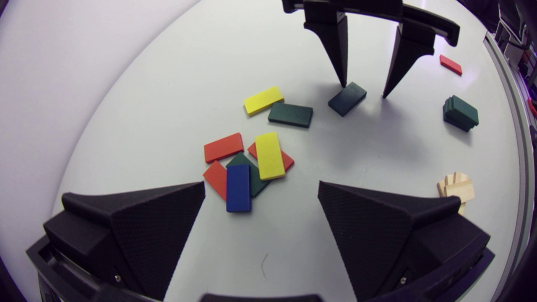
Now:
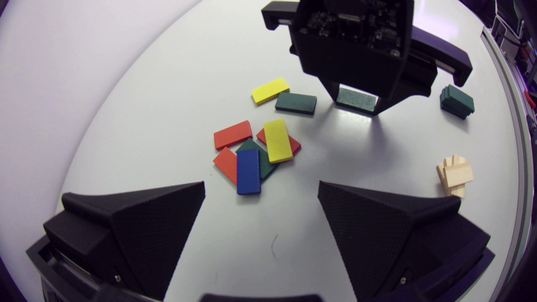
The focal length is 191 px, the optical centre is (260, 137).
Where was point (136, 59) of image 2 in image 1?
[131, 61]
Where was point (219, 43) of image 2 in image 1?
[213, 47]
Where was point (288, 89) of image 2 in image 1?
[282, 100]
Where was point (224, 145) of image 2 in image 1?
[214, 158]
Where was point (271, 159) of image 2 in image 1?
[262, 176]
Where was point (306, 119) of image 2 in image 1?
[300, 132]
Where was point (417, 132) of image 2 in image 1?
[418, 147]
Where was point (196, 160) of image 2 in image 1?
[186, 172]
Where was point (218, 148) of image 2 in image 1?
[208, 161]
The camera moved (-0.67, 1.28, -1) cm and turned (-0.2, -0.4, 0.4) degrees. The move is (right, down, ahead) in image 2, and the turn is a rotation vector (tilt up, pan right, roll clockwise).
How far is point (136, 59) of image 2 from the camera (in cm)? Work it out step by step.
Same point in image 1: (131, 61)
Lens distortion: too large to triangulate
Depth ≈ 46.0 cm
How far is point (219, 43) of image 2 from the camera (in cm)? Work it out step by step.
Same point in image 1: (213, 47)
Lens distortion: too large to triangulate
Depth ≈ 31.5 cm
